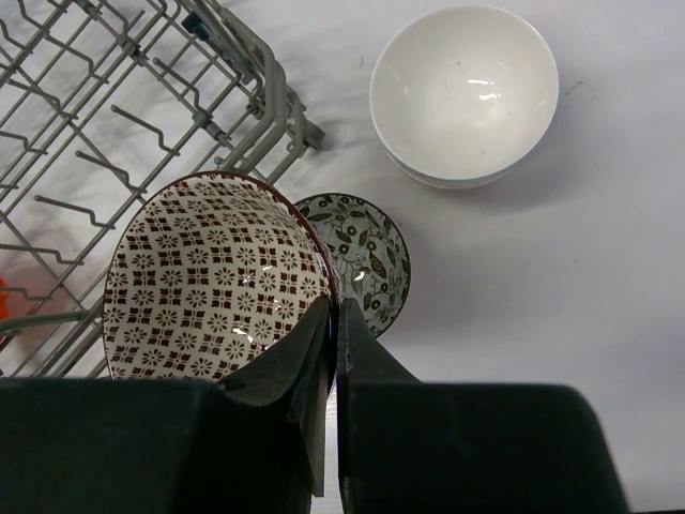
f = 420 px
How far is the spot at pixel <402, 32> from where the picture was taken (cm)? It's about 27.8 centimetres away.
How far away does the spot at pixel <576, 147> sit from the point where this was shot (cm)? I'd estimate 34.0 centimetres.
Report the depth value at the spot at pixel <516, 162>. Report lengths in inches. 10.1 inches or so.
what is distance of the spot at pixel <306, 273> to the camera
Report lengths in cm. Its depth is about 19.7 centimetres.
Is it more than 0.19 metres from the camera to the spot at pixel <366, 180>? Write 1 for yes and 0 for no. 1
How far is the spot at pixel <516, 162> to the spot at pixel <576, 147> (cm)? I'd say 12.0 centimetres.
